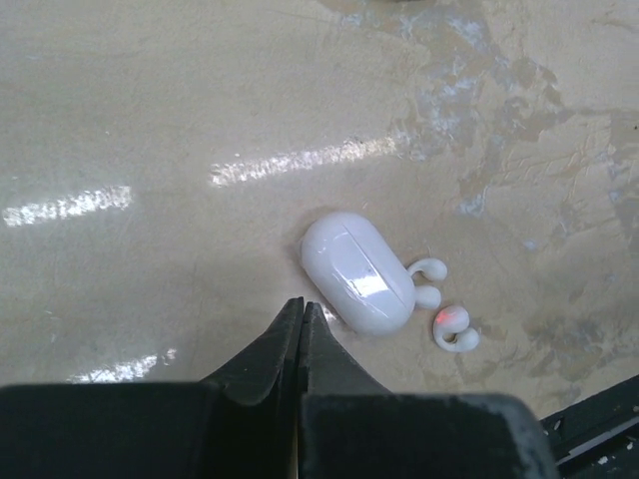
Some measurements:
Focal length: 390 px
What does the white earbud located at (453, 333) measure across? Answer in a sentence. Width-wise, the white earbud located at (453, 333) comes in at 20 mm.
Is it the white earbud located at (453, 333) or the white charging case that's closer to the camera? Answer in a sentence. Comparing the white earbud located at (453, 333) with the white charging case, the nearer to the camera is the white charging case.
